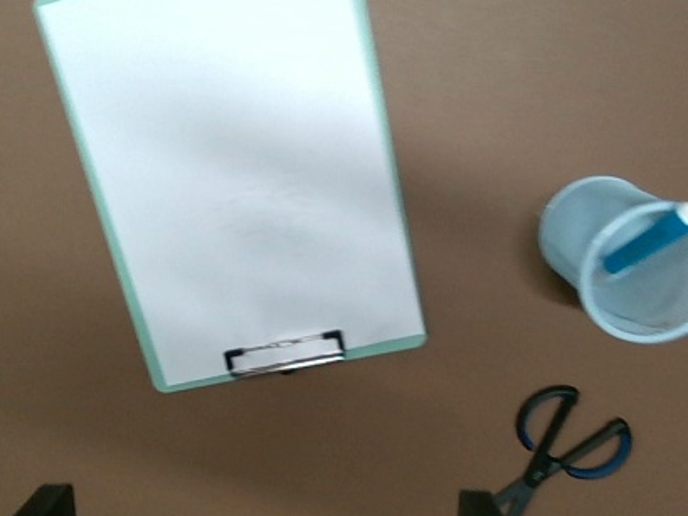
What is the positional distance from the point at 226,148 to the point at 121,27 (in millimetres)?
109

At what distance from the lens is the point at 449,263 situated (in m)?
0.50

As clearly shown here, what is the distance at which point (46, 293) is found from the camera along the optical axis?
501 mm

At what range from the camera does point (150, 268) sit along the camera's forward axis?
1.620 feet

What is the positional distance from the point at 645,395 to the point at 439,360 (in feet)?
0.55

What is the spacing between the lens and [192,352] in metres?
0.51

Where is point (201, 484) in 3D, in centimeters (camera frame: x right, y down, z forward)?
(-12.3, 19.5, 55.1)

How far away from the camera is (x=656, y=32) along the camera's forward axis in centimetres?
45.0

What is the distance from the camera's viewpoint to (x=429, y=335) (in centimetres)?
51.2

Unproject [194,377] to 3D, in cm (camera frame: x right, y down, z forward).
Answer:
(-12.1, 9.6, 51.8)

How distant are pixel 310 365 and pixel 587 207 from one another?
23.3 cm

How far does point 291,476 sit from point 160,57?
0.35 meters

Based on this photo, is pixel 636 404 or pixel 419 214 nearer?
pixel 419 214

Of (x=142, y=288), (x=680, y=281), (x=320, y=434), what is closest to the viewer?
(x=680, y=281)

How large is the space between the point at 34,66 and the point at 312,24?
20.0 cm

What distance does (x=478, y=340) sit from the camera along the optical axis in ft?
1.68

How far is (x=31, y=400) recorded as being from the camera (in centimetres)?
52.8

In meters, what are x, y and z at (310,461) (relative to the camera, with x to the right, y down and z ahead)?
(-0.029, 0.171, 0.543)

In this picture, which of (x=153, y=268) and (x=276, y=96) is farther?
(x=153, y=268)

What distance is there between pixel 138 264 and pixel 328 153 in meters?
0.17

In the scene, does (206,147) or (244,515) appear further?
(244,515)

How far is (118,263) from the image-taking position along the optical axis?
493 mm

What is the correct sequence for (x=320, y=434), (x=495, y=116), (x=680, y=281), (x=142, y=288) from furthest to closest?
(x=320, y=434)
(x=142, y=288)
(x=495, y=116)
(x=680, y=281)
